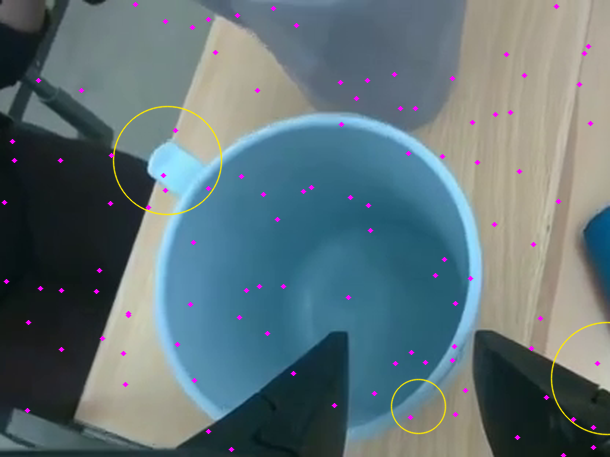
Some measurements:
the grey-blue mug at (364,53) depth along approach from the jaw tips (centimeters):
8
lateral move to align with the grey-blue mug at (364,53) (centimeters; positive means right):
-1
